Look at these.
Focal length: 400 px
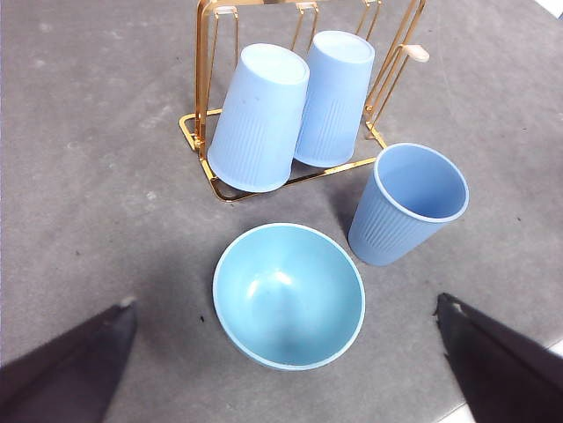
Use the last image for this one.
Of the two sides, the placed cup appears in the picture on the right.
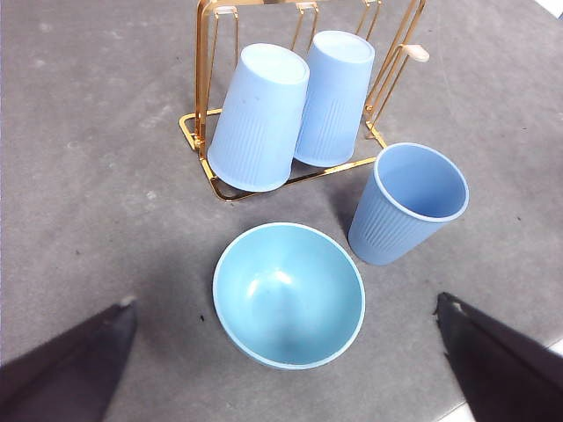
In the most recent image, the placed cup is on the right.
